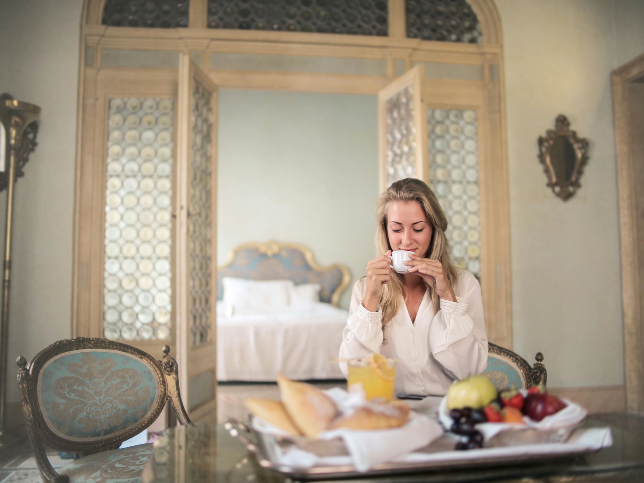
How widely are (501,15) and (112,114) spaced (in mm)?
3065

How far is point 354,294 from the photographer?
1.75 metres

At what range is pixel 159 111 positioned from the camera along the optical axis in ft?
12.1

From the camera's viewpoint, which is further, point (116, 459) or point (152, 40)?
point (152, 40)

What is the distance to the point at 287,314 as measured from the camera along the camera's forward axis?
548 centimetres

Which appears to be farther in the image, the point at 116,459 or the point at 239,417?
the point at 239,417

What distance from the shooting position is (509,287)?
3.80m

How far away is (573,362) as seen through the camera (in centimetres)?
381

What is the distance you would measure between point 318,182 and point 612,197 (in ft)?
12.1

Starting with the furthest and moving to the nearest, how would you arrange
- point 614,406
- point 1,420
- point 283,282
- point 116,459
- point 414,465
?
point 283,282 → point 614,406 → point 1,420 → point 116,459 → point 414,465

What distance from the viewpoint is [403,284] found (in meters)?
1.75

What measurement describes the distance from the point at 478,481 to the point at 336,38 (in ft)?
11.8

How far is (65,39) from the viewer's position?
3567 mm

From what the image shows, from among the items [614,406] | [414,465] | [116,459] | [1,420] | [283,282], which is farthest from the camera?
[283,282]

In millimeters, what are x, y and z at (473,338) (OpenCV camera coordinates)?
(468, 302, 1552)

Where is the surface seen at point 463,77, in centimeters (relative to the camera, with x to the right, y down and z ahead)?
(112, -130, 397)

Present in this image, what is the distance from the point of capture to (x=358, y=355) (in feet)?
5.13

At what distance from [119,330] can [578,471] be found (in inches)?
130

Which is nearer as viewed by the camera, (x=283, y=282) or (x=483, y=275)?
(x=483, y=275)

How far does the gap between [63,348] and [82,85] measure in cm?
260

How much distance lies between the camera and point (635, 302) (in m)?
3.79

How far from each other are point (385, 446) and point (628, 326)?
12.3 ft

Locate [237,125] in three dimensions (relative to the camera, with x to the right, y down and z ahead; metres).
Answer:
(-1.13, -1.55, 6.71)
